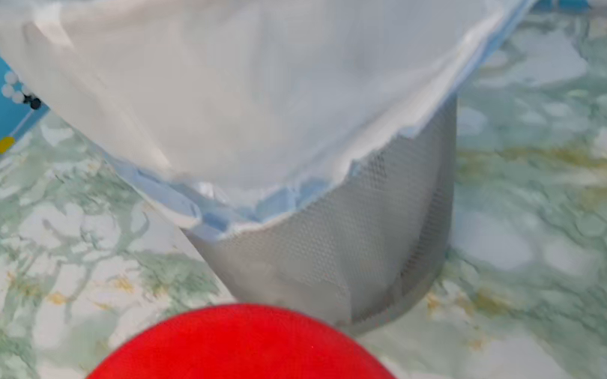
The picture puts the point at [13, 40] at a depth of sixteen centimetres.
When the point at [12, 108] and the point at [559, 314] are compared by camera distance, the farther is the point at [12, 108].
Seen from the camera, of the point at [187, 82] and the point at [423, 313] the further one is the point at [423, 313].
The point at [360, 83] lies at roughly nineteen centimetres from the camera.
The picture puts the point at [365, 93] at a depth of nineteen centimetres.
